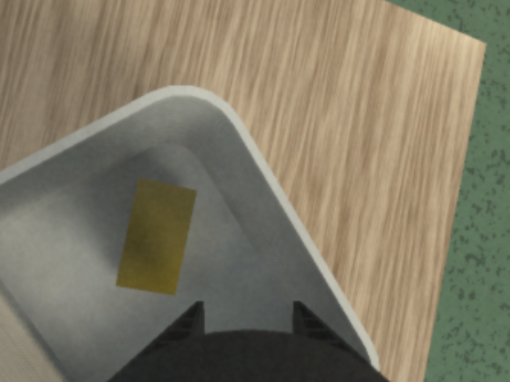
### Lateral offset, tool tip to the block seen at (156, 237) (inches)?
Just about 1.6 inches left.

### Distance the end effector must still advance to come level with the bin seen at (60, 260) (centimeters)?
Roughly 3.9 centimeters ahead of the tips.

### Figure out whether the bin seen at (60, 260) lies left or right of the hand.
Left!

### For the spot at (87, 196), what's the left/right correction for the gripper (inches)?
3.1 inches left, more or less.

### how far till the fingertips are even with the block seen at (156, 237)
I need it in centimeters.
Roughly 2.6 centimeters ahead of the tips.

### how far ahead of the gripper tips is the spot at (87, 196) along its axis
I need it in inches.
2.0 inches along the approach axis.

